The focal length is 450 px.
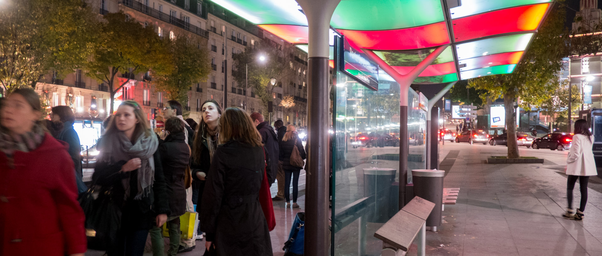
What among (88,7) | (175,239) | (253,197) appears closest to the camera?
(253,197)

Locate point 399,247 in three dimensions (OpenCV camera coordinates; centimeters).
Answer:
(76, 92, 345)

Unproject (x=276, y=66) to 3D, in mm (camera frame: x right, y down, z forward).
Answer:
(-2993, -7473, 54594)

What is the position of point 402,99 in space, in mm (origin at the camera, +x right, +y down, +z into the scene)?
(1684, -472, 7430)

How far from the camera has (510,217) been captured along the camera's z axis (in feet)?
27.8

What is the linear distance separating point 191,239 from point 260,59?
4809 centimetres

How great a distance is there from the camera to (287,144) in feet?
31.1

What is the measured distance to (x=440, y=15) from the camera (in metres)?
5.70

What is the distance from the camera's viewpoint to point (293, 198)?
8.95 metres

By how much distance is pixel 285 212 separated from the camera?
8430 mm

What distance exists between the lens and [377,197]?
5680mm

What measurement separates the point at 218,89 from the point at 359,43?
52.5 metres

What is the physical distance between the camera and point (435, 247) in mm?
6273

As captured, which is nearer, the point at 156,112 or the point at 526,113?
the point at 156,112

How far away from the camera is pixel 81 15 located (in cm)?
2811

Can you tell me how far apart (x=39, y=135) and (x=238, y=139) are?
154 cm

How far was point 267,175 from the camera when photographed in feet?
16.1

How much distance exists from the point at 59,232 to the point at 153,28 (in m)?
37.0

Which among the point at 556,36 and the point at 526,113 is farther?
the point at 526,113

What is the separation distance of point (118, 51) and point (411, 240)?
35.1m

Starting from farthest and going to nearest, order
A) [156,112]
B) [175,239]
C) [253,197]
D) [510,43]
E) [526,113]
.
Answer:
[526,113]
[156,112]
[510,43]
[175,239]
[253,197]

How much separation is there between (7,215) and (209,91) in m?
55.9

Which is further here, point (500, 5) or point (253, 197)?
point (500, 5)
